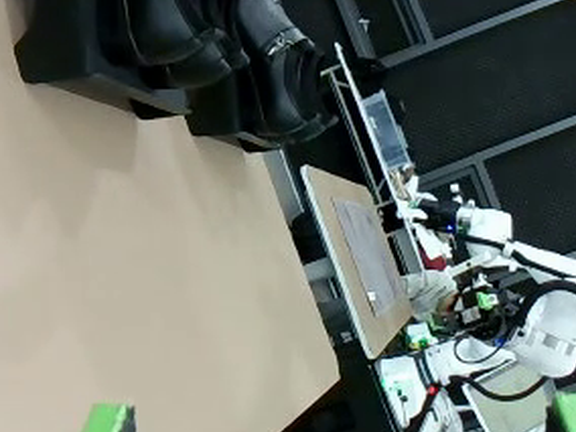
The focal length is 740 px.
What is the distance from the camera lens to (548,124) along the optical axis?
4711mm

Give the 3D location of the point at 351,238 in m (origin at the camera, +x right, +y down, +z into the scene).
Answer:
(0.209, 0.074, 2.412)

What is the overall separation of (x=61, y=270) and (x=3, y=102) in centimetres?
14.4

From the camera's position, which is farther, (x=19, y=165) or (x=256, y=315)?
(x=256, y=315)

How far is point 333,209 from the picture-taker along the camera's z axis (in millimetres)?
2291

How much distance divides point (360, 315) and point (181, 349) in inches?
57.21

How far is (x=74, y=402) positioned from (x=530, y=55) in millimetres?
4798

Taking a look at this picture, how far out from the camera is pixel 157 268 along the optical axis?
725mm

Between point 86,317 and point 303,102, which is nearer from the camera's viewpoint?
point 86,317

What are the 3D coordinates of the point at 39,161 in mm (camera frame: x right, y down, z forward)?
(-207, -45, 587)

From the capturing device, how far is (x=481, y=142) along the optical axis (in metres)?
4.869

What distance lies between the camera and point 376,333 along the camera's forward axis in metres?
2.240

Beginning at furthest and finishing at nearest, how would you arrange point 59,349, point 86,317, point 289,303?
point 289,303, point 86,317, point 59,349

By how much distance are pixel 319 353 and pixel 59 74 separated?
0.695 metres

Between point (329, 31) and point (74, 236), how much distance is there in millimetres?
4854

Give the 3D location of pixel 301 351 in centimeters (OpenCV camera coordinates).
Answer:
(1.8, 20.1, 107.8)

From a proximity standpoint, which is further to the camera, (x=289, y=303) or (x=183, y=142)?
(x=289, y=303)

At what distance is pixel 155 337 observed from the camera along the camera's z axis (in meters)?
0.667

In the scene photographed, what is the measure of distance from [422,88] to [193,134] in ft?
13.951

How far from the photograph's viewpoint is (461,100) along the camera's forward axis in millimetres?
4930

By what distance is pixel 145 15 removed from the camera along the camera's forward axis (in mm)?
612

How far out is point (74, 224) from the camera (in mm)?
605

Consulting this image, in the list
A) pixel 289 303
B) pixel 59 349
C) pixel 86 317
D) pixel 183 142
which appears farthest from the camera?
pixel 289 303
